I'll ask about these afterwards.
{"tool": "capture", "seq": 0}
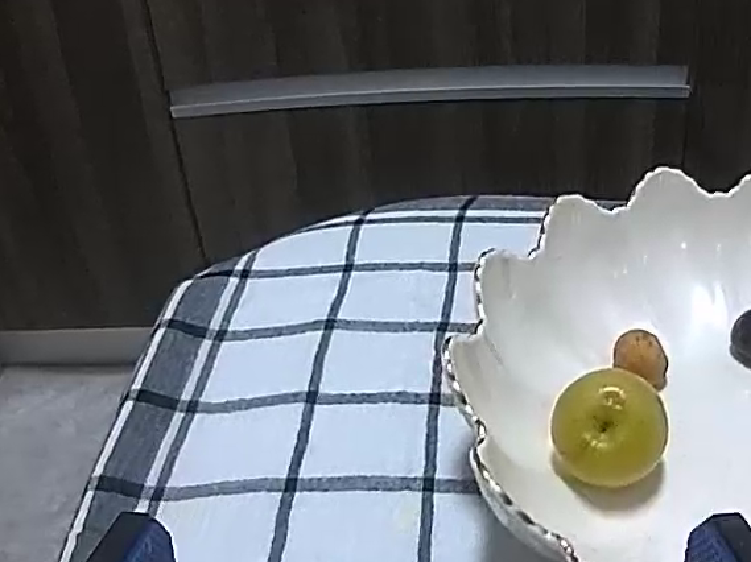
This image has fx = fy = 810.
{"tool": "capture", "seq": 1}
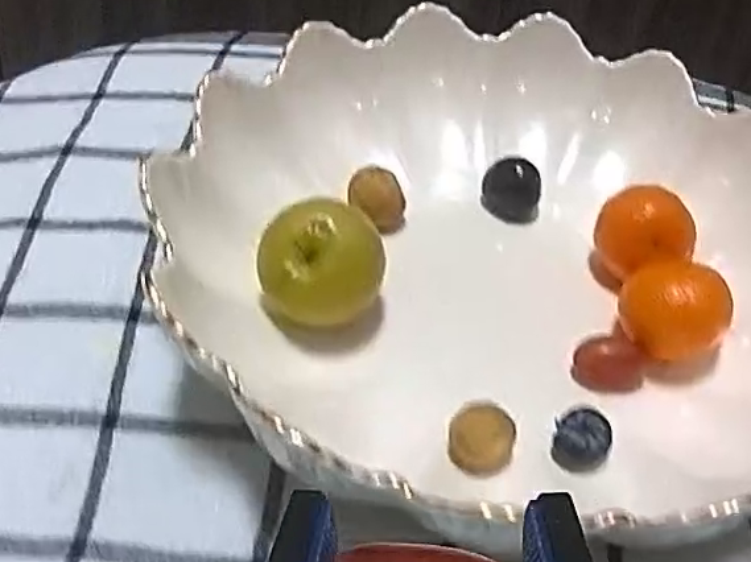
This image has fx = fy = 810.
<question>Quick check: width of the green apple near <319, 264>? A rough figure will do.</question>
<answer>about 5 centimeters</answer>
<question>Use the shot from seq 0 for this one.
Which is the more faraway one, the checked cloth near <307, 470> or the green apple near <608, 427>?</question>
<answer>the checked cloth</answer>
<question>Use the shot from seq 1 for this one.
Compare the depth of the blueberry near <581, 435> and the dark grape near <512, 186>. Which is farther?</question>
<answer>the dark grape</answer>
